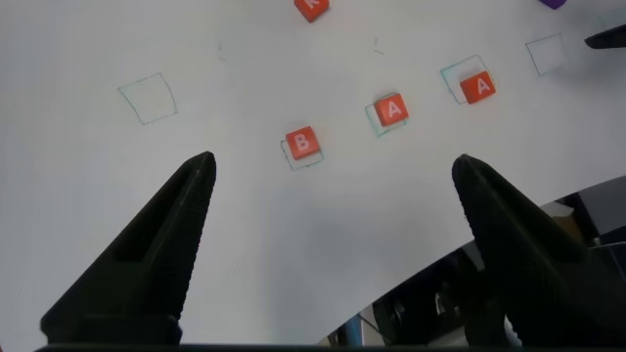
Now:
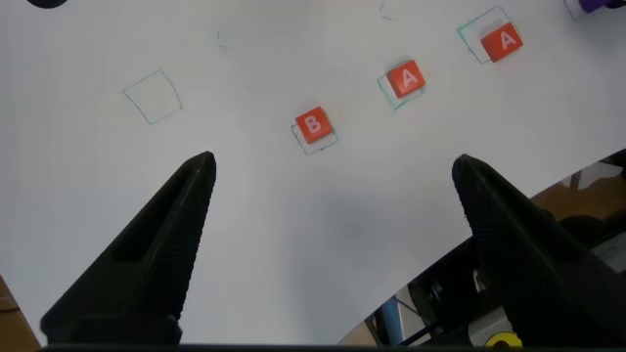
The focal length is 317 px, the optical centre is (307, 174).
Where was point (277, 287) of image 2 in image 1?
[251, 296]
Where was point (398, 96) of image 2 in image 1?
[383, 124]
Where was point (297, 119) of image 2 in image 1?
[287, 136]
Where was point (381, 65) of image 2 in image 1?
[370, 95]
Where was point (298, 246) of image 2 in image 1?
[276, 257]
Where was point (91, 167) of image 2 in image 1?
[77, 160]
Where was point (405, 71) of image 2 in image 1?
[391, 103]
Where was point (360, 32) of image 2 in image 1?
[353, 62]
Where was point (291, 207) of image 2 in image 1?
[273, 219]
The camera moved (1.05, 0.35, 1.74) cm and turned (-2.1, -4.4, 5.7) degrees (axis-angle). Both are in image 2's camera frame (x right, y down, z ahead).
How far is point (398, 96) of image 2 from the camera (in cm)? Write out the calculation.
In image 1: (383, 124)
Lens distortion: small
Corrected for the turn = (383, 124) rotated by (2.1, 4.4, -5.7) degrees = (404, 102)
Parallax in x = 404 - 398 = 6 px, too small to triangulate
Estimated depth ≈ 34.4 cm
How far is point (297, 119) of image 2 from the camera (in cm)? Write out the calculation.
In image 1: (287, 136)
Lens distortion: small
Corrected for the turn = (287, 136) rotated by (2.1, 4.4, -5.7) degrees = (307, 125)
Parallax in x = 307 - 297 = 10 px
Pixels from centre = 307 - 307 = 0 px
Depth = (focal length × move right - pixels from centre × move ahead) / parallax = (317 × 1.05 - 0 × 1.74) / 10 = (332.85 - 0) / 10 = 332.85 / 10 = 33.3 cm
